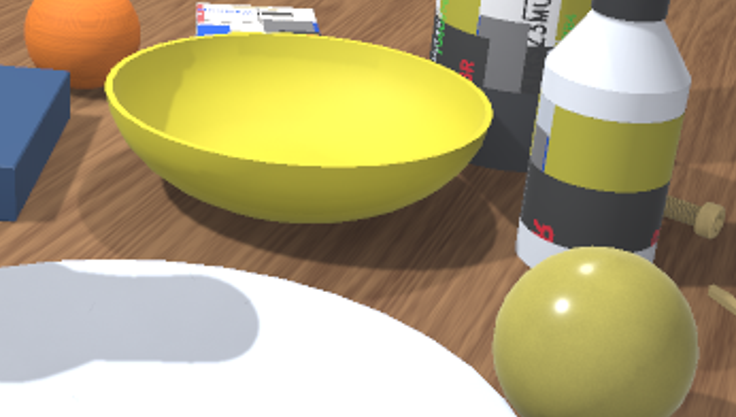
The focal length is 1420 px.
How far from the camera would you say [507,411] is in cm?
45.2

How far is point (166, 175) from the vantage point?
59.2cm

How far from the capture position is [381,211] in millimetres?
598

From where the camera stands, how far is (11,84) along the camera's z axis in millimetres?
671

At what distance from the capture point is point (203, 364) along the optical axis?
1.606ft

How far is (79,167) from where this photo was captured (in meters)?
0.654

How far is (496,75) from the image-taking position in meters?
0.681
